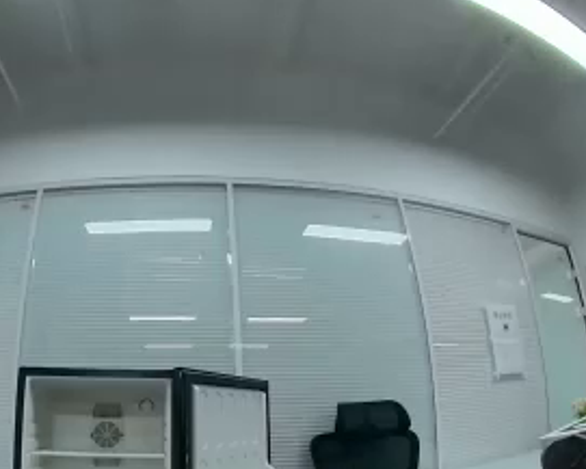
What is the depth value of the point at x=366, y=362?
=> around 1.60 m
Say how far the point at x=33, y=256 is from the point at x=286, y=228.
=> around 1.36 m
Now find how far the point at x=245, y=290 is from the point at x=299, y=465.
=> around 0.87 m
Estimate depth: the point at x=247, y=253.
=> around 1.70 m
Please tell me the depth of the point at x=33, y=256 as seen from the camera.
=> around 1.35 m
